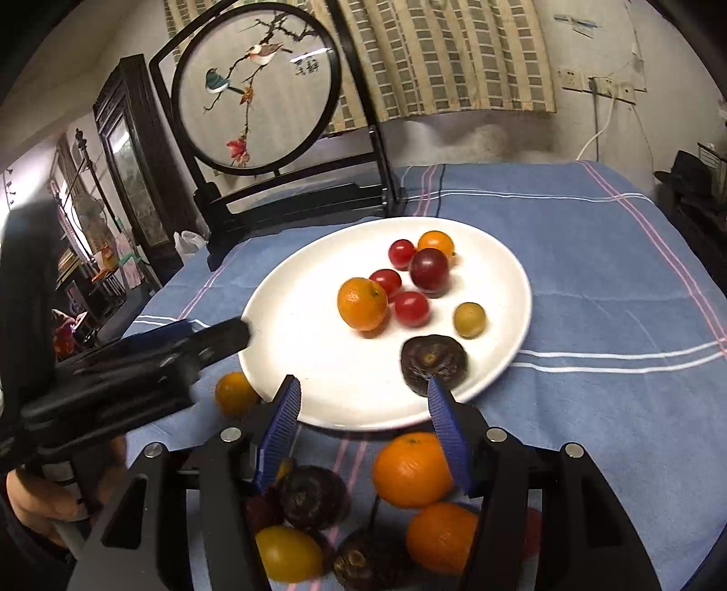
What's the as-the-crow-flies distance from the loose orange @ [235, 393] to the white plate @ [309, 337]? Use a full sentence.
The vector from the loose orange @ [235, 393] to the white plate @ [309, 337] has a length of 8.5cm.

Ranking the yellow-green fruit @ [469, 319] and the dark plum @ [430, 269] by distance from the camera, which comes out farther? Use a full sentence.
Of the yellow-green fruit @ [469, 319] and the dark plum @ [430, 269], the one farther from the camera is the dark plum.

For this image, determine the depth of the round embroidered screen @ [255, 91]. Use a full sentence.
Along the camera's viewing axis, the round embroidered screen @ [255, 91] is 29.3cm out.

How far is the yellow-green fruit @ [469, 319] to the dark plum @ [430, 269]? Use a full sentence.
The distance from the yellow-green fruit @ [469, 319] to the dark plum @ [430, 269] is 5.9cm.

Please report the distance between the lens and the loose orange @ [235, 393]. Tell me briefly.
The loose orange @ [235, 393] is at a depth of 19.6cm.

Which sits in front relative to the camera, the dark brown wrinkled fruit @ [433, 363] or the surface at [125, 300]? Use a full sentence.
Of the dark brown wrinkled fruit @ [433, 363] and the surface at [125, 300], the shallower in depth is the dark brown wrinkled fruit @ [433, 363].

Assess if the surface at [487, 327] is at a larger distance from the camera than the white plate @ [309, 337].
Nope.

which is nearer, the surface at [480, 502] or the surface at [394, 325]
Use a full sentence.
Comparing the surface at [480, 502] with the surface at [394, 325], the nearer to the camera is the surface at [480, 502].

